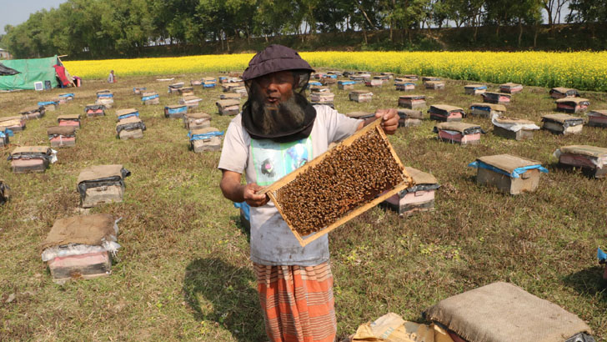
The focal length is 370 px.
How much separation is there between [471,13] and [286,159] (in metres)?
48.2

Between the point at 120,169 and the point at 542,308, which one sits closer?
the point at 542,308

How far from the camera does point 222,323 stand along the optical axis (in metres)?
3.83

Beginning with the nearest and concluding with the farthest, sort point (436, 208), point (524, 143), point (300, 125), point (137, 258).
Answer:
point (300, 125) < point (137, 258) < point (436, 208) < point (524, 143)

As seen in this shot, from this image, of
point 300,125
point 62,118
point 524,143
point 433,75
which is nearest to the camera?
point 300,125

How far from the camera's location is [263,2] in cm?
5809

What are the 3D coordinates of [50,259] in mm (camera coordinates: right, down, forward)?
(-3024, 1051, 4453)

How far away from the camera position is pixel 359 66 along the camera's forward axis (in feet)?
93.2

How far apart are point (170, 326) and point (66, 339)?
0.99 m

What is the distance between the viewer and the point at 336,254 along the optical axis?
4.93 metres

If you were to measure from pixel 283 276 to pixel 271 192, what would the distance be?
28.2 inches

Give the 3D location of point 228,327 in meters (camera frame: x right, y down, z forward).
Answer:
(-0.76, 1.58, 3.77)

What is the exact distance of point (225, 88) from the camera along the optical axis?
19391 mm

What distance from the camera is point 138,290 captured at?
438 centimetres

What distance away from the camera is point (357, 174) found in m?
2.66

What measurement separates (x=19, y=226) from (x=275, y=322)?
18.0 ft

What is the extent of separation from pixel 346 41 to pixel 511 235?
5170 centimetres

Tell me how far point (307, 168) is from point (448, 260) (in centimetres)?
313

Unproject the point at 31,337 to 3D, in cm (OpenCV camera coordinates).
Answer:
(-269, 165, 369)

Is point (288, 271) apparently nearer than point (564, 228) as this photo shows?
Yes

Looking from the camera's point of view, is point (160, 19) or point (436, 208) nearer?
point (436, 208)

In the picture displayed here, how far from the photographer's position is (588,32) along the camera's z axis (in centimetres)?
3603

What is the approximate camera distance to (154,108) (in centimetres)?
1716
